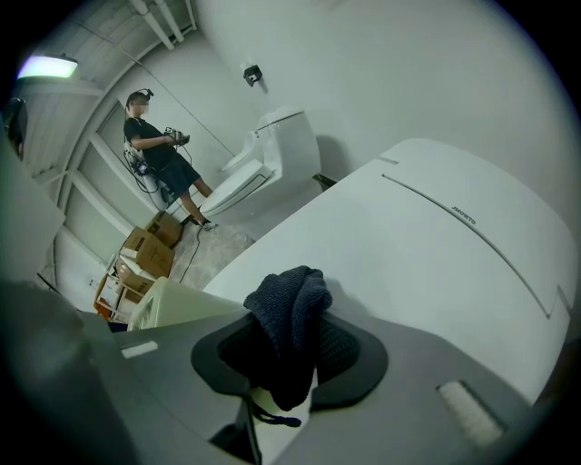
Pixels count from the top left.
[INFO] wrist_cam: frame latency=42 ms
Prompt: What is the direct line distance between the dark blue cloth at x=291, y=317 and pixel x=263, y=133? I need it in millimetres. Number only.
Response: 854

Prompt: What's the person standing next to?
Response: A white toilet

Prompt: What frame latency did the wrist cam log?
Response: The wrist cam logged a frame latency of 42 ms.

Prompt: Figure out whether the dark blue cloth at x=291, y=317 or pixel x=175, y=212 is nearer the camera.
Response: dark blue cloth at x=291, y=317

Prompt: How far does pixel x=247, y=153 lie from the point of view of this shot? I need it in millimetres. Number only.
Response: 1341

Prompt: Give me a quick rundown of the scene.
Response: Tilted wide-angle view of a white-walled room, with a gripper holding a dark blue cloth in the foreground. A large smooth white surface fills the right side, and a white toilet sits against the wall behind it. A person in dark clothes stands at the back holding a device, with brown boxes on the floor nearby.

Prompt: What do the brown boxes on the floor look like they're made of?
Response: Cardboard

